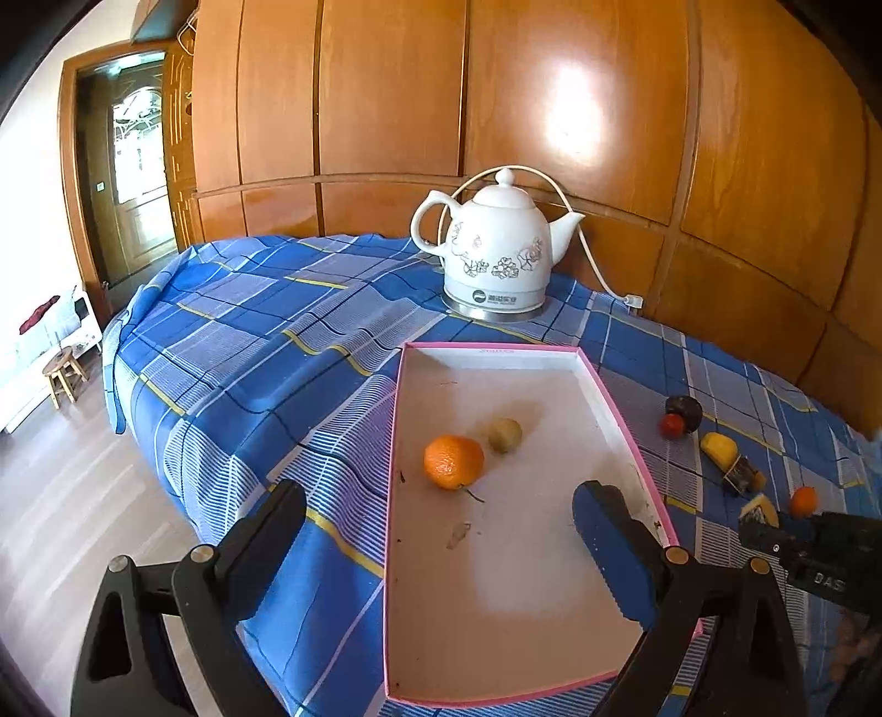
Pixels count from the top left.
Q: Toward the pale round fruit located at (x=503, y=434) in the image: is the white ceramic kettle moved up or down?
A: down
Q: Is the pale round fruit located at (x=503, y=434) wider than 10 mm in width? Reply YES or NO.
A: YES
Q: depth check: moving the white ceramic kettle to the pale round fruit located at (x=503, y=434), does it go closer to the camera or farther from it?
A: closer
